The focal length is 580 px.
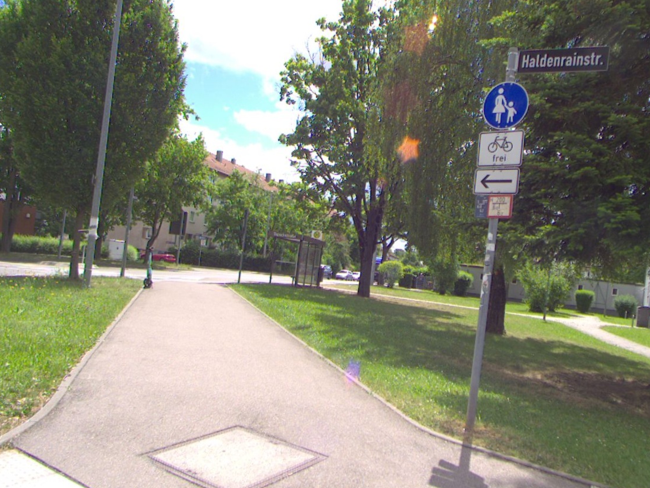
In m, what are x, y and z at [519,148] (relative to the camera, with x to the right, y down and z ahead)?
(1.70, -0.80, 5.05)

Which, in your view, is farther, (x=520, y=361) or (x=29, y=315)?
(x=520, y=361)

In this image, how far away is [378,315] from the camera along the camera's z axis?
18.2m

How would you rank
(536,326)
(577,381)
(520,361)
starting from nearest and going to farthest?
(577,381) → (520,361) → (536,326)

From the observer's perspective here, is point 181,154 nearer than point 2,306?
No

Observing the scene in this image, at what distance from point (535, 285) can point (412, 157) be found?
74.4 feet

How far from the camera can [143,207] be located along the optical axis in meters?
44.2

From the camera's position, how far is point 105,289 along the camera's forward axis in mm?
15113

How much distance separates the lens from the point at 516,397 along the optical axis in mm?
6803

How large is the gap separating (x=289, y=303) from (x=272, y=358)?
10100 mm

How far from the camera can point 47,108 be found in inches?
598

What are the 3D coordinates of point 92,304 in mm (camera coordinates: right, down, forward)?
(-4328, 1085, 11043)

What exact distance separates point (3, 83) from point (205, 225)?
5944 centimetres

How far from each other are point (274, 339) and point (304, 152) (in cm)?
2147

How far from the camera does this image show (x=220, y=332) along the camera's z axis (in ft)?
31.2

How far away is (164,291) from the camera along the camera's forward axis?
1762cm

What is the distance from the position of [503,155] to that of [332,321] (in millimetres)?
8750

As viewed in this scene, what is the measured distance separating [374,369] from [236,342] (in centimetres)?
239

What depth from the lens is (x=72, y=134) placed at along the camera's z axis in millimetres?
15352

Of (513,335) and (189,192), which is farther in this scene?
(189,192)

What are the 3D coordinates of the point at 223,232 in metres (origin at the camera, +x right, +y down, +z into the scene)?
(-11.60, -1.24, 67.75)

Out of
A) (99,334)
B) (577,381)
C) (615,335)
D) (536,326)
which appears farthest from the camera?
(615,335)

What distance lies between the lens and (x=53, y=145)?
15297 mm
